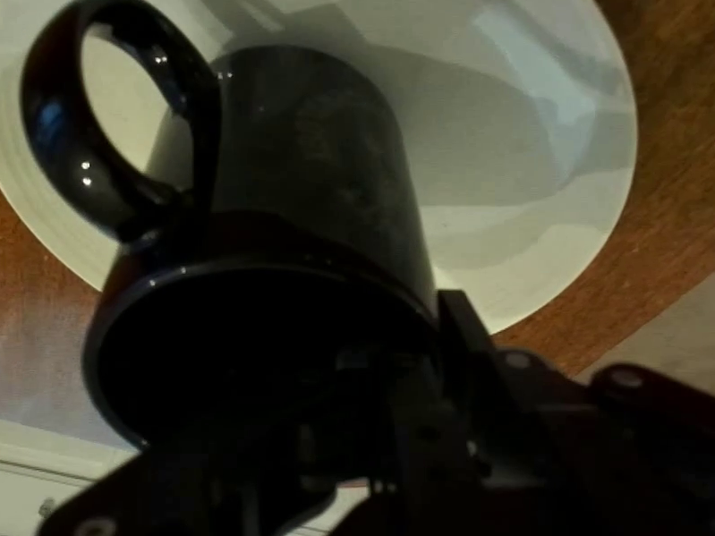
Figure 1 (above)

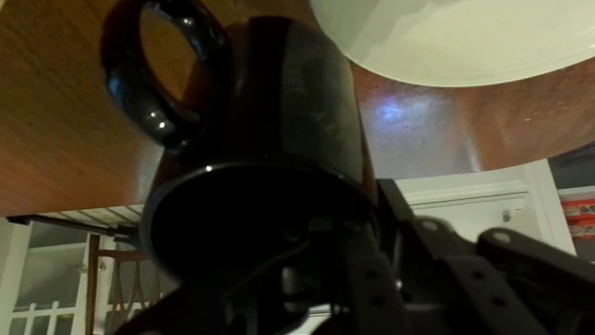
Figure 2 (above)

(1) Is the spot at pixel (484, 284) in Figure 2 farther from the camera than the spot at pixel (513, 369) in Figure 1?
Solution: no
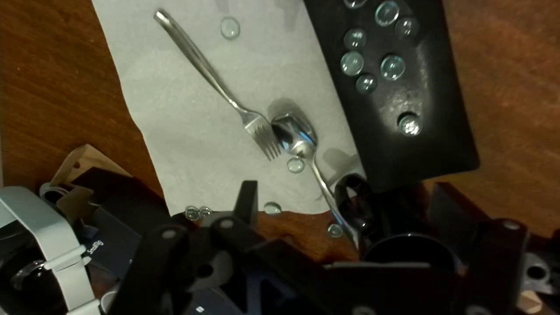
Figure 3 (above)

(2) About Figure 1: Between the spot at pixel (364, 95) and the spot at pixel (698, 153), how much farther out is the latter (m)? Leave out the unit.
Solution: 0.048
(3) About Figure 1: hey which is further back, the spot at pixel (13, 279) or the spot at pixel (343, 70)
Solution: spot at pixel (13, 279)
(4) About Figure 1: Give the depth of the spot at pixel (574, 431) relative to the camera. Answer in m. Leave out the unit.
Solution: 0.101
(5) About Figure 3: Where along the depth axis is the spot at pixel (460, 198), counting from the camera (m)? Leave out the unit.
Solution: 0.139
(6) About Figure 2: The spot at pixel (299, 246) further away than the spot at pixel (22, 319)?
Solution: no
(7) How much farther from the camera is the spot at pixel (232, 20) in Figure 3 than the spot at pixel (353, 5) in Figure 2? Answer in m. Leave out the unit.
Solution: 0.059
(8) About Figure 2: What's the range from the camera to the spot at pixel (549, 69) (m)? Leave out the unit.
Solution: 0.298
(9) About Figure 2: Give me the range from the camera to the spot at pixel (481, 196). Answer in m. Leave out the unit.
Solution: 1.983
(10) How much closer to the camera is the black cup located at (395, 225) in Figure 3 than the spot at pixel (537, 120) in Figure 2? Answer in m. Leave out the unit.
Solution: 0.137
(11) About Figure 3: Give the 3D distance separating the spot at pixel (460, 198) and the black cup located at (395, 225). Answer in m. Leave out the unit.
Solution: 0.143
